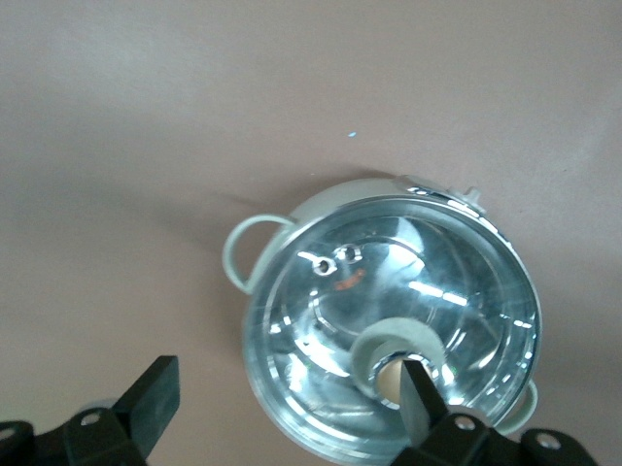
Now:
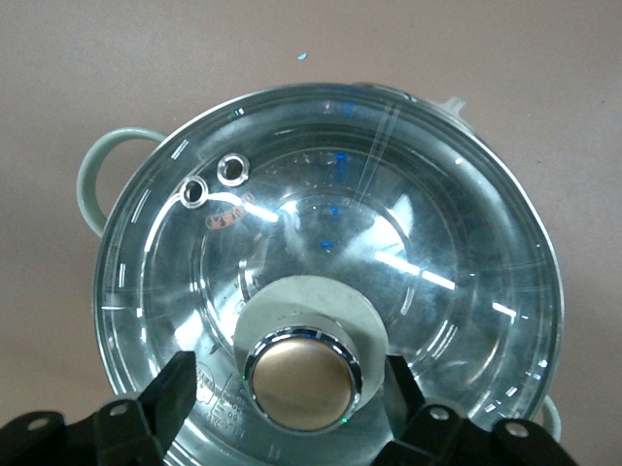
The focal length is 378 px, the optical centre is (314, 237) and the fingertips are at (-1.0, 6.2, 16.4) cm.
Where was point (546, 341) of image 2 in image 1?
[530, 340]
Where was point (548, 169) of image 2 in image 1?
[527, 216]
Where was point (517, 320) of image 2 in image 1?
[510, 327]
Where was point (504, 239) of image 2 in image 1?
[499, 274]
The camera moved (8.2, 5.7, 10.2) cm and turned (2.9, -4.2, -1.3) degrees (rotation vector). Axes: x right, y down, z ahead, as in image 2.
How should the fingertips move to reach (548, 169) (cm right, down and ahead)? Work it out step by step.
Match in image 1: (527, 216)
Lens distortion: small
Corrected for the turn = (527, 216) rotated by (-2.9, 4.2, 1.3) degrees = (565, 240)
Disparity in y = 240 - 169 = 71 px
Pixels from centre = 240 - 237 = 3 px
Depth = (focal length * move down - pixels from centre * move ahead) / disparity = (378 * 5.7 - 3 * 10.2) / 71 = (2154.6 - 30.6) / 71 = 2124 / 71 = 29.9 cm
Right of the camera: about 18.8 cm
Down from the camera: about -5.4 cm
From the fingertips = (right, down, depth) - fingertips = (18.8, -5.4, 29.9) - (-1.0, 6.2, 16.4) = (19.8, -11.6, 13.5) cm
Between the fingers? no
